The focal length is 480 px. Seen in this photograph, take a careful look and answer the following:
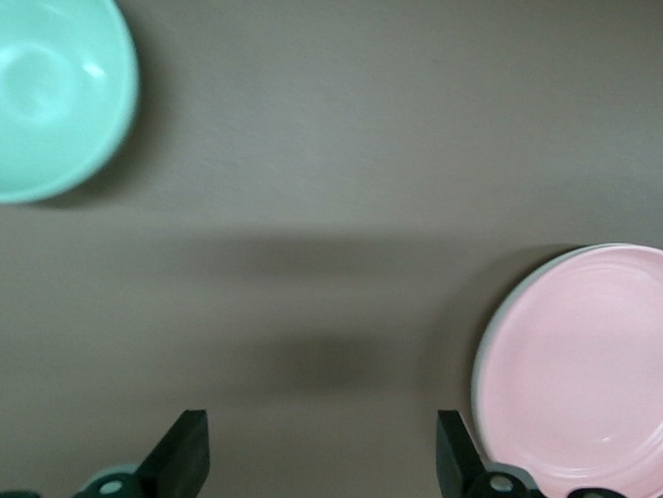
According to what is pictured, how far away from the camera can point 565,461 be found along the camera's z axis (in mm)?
348

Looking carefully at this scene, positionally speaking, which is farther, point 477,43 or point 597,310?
point 597,310

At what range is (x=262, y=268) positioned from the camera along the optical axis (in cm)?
32.0

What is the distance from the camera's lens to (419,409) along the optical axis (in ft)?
1.128

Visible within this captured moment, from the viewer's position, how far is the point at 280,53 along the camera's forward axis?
0.304 m

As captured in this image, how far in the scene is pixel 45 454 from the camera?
322 mm

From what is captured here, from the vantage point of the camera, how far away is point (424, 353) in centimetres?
33.9

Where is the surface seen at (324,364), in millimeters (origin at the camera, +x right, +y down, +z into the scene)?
(-5, 81, 333)

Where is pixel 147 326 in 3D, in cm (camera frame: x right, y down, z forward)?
(-12.1, 5.1, 31.8)

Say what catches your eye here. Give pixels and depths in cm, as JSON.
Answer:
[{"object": "pink plate", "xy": [609, 373], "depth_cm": 34.5}]

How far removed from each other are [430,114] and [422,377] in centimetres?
18.5

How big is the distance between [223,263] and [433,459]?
21.1 centimetres

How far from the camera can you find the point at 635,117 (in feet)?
1.088

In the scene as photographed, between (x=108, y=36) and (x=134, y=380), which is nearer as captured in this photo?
(x=108, y=36)

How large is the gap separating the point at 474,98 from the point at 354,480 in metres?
0.285

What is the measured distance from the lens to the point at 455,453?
0.123 metres

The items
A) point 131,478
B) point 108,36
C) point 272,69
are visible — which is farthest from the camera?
point 272,69

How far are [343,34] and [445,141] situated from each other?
0.318ft
